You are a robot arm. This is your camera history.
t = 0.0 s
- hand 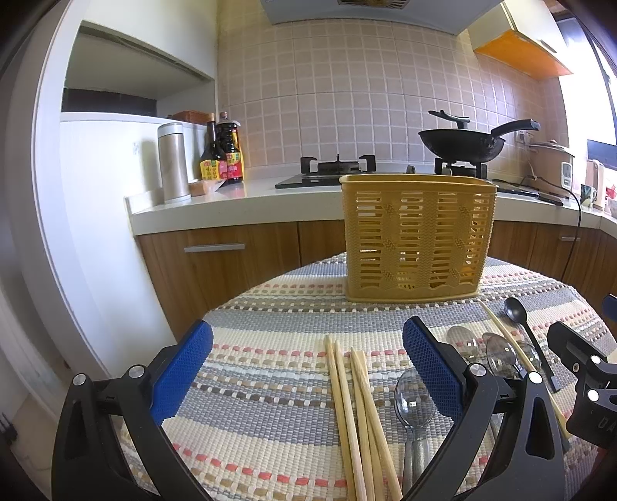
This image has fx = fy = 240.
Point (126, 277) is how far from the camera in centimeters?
42.6 cm
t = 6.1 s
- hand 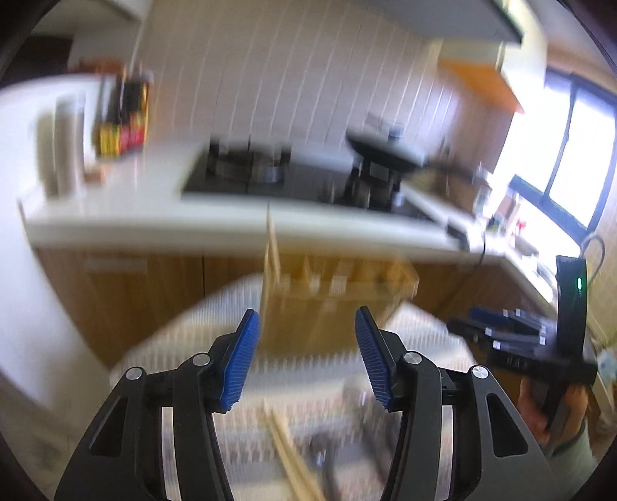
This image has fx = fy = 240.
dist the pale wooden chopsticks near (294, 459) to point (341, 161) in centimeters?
99.3 cm
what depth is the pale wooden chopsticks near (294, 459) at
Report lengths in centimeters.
19.9 cm
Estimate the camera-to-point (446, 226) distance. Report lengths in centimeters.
67.4 cm
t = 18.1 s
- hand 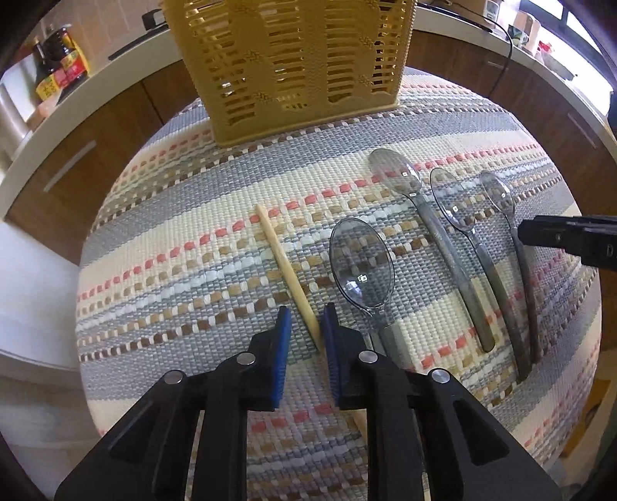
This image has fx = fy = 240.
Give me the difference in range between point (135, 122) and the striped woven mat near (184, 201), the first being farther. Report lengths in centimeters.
6.7 cm
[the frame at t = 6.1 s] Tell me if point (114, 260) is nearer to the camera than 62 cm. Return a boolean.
true
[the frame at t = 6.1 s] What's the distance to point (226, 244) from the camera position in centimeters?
35.9 cm
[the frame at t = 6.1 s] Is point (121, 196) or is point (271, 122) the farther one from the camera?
point (271, 122)
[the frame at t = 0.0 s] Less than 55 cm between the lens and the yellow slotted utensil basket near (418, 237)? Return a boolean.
true
